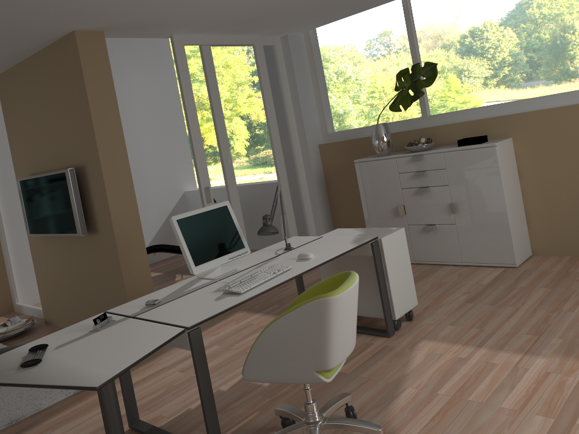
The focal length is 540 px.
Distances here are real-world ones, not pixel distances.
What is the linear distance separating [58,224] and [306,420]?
3.19m

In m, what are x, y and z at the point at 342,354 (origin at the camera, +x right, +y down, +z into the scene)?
(0.23, 0.59, 2.42)

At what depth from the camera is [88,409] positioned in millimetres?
3635

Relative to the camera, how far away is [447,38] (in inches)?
199

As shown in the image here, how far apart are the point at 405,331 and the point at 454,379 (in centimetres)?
77

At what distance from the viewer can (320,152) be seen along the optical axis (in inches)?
250

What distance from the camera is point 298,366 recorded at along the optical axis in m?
2.42

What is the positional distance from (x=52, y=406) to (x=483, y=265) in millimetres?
3585

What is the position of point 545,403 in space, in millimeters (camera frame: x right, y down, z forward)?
(1227, 888, 2695)

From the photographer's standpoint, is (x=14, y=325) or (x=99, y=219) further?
(x=14, y=325)

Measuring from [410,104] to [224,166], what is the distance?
76.7 inches

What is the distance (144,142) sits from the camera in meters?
7.89

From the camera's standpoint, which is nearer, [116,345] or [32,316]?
[116,345]

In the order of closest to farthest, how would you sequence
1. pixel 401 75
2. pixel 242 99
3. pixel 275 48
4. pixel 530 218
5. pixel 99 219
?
pixel 99 219 → pixel 530 218 → pixel 401 75 → pixel 242 99 → pixel 275 48

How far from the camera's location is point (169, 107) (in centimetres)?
820

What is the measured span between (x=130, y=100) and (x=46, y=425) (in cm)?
520

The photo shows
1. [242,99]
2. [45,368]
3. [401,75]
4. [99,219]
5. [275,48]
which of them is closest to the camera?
[45,368]

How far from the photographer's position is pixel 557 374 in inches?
115

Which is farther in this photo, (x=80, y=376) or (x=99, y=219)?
(x=99, y=219)

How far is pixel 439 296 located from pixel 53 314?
383 cm

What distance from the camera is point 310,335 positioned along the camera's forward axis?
7.78 ft

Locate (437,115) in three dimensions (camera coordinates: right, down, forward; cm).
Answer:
(149, -102, 531)

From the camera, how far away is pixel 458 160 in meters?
4.78
